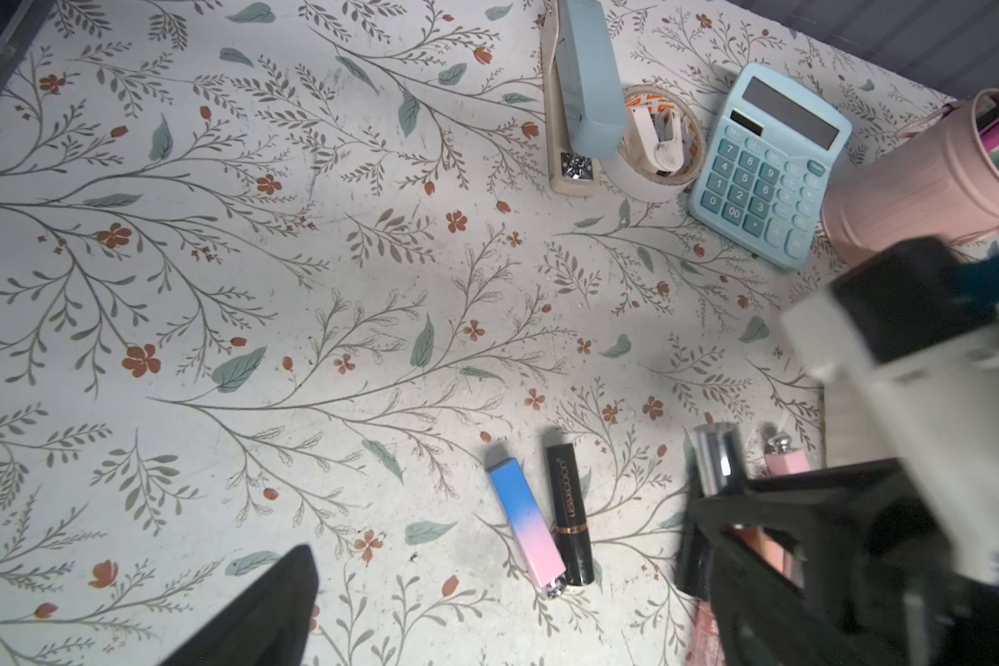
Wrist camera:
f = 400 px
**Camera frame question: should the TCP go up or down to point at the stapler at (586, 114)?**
Up.

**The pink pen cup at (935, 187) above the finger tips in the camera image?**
Yes.

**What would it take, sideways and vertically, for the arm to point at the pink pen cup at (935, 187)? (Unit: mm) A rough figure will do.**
Right 327 millimeters; up 48 millimeters.

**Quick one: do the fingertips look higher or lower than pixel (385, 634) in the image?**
Higher.

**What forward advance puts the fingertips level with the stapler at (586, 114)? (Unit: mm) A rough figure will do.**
236 millimeters.

